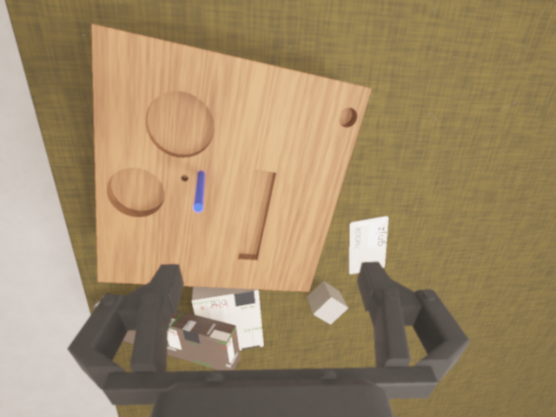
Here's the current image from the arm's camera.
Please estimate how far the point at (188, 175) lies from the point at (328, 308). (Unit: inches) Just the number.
10.8

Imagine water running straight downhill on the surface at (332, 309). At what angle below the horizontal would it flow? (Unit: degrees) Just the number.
0

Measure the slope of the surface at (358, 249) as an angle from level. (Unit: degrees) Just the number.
0

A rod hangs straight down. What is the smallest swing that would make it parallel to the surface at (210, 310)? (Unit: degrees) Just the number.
90

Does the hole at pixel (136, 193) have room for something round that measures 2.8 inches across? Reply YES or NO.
NO.

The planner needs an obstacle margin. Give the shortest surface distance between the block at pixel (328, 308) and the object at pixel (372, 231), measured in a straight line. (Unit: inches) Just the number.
1.3

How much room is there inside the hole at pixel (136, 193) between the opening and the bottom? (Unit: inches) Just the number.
0.5

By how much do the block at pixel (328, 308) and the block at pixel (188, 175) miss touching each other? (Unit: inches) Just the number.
2.7

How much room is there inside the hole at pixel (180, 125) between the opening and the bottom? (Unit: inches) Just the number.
0.4

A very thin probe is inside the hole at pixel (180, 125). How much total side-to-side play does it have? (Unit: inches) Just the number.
2.1

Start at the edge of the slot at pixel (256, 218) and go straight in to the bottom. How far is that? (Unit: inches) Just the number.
0.4

